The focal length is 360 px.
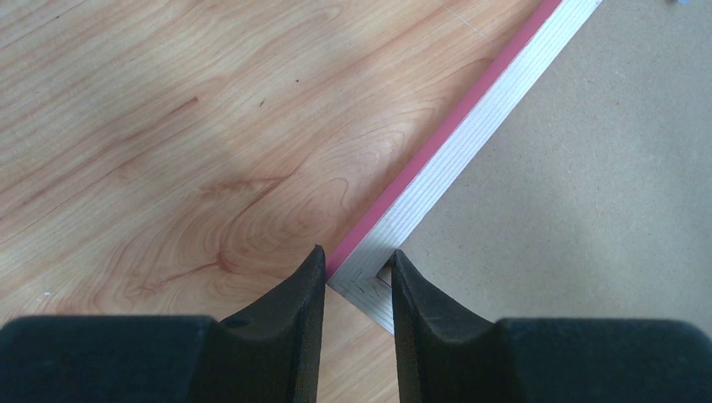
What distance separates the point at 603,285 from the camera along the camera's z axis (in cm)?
18.5

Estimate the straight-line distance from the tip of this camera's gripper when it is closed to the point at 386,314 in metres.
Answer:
0.03

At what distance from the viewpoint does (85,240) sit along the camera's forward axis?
0.436ft

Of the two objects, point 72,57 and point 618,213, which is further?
point 618,213

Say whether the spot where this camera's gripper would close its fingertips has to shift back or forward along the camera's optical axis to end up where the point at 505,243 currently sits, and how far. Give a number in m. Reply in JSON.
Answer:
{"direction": "forward", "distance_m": 0.019}

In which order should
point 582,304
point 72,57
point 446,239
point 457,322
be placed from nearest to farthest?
point 457,322
point 72,57
point 446,239
point 582,304

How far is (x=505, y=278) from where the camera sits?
0.17m

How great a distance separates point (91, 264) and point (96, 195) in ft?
0.09

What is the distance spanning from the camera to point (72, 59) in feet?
0.41

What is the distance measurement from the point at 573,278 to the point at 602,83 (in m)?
0.10

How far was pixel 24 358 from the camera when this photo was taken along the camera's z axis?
33 mm

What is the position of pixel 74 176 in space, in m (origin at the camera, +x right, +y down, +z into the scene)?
(-0.104, -0.010, 0.129)

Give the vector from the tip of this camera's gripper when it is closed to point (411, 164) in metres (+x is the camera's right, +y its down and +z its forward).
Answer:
(0.022, -0.036, 0.006)

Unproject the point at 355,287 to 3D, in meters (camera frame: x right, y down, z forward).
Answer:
(-0.003, 0.034, 0.150)

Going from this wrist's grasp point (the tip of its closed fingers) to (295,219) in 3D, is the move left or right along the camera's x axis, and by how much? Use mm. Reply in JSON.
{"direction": "left", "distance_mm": 27}

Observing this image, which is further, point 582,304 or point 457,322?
point 582,304

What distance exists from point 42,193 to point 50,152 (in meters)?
0.01

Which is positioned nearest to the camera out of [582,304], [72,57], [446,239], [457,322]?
[457,322]

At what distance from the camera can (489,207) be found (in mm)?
164

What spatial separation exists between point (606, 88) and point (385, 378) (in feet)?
0.57

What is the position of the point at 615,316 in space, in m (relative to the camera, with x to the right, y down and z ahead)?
(0.136, 0.060, 0.193)

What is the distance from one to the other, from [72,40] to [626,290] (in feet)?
0.88

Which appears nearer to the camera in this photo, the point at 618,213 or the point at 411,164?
the point at 411,164

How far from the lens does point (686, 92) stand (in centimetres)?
17.9

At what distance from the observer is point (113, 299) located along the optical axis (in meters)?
0.14

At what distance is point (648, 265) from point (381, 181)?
153mm

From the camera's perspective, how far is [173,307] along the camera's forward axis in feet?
0.47
